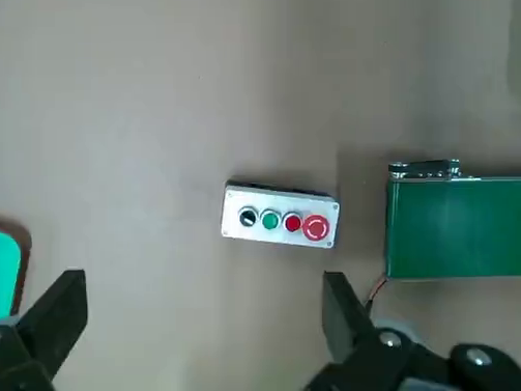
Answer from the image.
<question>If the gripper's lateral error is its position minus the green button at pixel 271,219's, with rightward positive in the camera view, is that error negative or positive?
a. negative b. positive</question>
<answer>a.</answer>
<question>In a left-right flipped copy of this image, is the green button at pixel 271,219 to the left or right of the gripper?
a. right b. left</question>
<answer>b.</answer>
